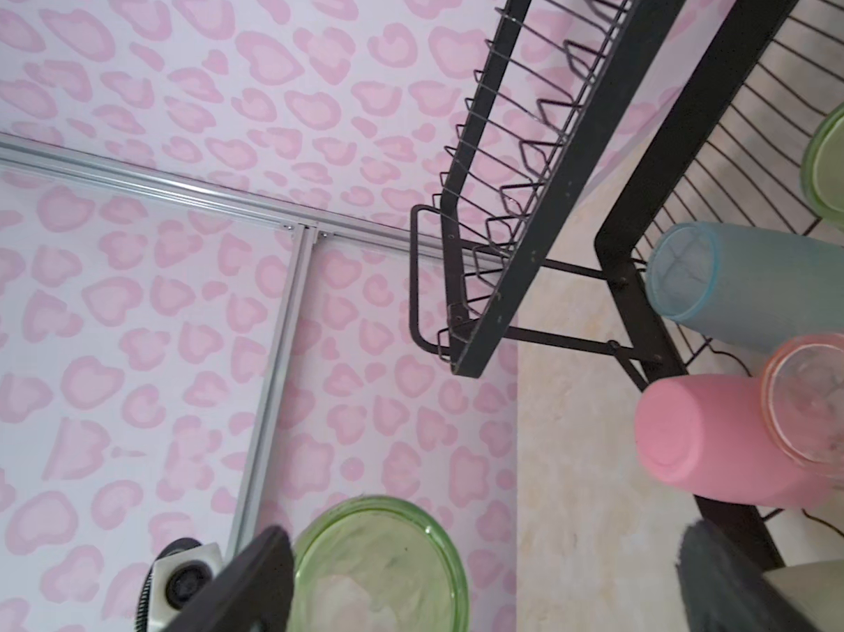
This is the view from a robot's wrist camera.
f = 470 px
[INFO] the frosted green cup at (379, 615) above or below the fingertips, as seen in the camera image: below
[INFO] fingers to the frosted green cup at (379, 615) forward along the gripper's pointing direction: 2 cm
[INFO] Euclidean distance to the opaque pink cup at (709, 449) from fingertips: 22 cm
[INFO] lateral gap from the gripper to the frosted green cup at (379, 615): left 3 cm
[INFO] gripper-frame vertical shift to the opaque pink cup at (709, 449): down 11 cm
